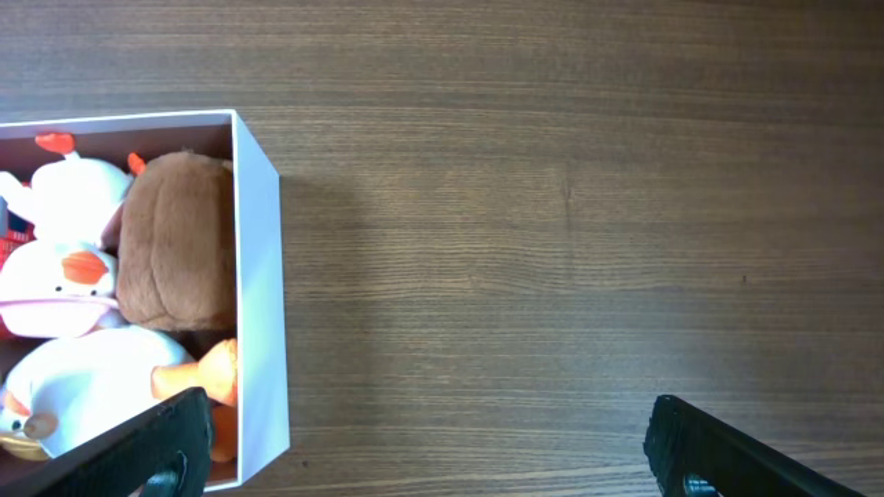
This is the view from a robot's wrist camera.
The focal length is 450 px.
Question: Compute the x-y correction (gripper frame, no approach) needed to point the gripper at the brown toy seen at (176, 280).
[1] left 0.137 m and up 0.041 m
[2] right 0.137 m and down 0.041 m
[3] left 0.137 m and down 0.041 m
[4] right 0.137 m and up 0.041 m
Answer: [3] left 0.137 m and down 0.041 m

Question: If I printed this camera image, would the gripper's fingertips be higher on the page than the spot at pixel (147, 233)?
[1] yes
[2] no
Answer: [2] no

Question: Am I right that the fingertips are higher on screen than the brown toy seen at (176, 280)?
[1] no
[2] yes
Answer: [1] no

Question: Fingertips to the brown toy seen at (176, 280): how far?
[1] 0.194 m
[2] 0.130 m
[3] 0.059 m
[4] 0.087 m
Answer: [1] 0.194 m

